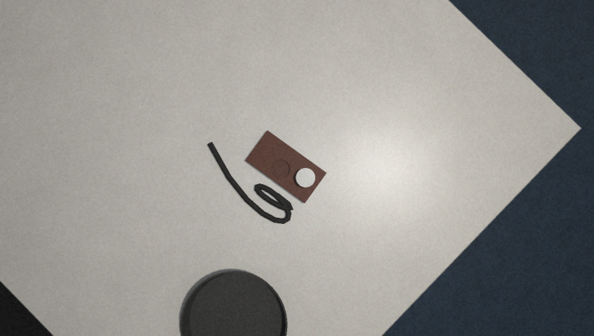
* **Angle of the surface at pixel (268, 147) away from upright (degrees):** 90
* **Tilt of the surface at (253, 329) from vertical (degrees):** 90
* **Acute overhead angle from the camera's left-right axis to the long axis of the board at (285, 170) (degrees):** 36
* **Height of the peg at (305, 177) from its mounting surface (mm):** 11
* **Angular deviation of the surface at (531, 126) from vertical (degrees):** 90
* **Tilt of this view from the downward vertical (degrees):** 2
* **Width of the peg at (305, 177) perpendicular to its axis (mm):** 23
